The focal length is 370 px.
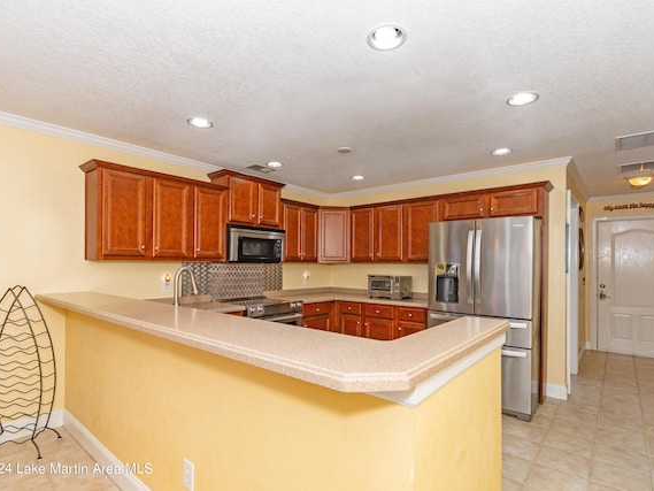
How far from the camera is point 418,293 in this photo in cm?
480

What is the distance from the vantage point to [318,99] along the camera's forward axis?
2.40 metres

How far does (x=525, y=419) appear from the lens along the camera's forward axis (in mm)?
3167

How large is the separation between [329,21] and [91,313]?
196cm

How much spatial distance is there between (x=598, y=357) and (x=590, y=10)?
5384 mm

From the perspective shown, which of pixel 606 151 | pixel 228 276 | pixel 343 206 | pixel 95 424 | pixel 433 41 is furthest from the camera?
pixel 343 206

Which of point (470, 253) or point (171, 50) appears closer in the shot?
point (171, 50)

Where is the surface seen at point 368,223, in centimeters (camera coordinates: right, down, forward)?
(56, -29, 498)

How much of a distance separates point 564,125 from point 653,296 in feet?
13.7

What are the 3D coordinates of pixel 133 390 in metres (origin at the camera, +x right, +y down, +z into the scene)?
(-1.09, 0.82, 2.14)

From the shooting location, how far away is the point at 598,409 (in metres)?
3.38

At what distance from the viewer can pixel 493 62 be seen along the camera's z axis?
1.92 meters

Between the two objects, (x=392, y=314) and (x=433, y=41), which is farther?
(x=392, y=314)

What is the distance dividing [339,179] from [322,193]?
0.87 m

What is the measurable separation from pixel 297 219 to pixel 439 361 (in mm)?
3891

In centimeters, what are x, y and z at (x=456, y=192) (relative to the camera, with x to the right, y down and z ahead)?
(149, -60, 420)

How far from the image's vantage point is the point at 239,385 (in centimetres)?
152

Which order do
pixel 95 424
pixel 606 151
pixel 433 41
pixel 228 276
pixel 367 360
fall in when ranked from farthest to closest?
pixel 228 276 → pixel 606 151 → pixel 95 424 → pixel 433 41 → pixel 367 360

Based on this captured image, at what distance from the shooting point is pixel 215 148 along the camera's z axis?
3.48 meters

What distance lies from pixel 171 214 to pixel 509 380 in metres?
3.41

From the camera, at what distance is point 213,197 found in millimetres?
3802

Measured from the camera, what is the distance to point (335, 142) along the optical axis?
10.6 ft

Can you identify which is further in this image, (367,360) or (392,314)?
(392,314)
